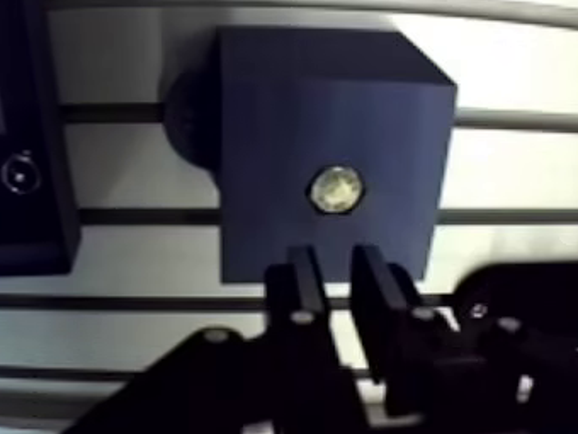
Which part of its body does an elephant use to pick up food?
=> An elephant picks up food with its trunk.
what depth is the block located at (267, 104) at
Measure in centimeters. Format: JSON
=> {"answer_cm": 19.5}
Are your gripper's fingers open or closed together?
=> Slightly open
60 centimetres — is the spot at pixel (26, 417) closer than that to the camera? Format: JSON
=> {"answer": true}
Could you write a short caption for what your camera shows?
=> A black two-fingered gripper reaches toward a dark blue block mounted on a pale slatted panel.
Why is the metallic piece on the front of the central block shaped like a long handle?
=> It isn't a long handle; it's a small, roundish piece that looks like a bolt head.
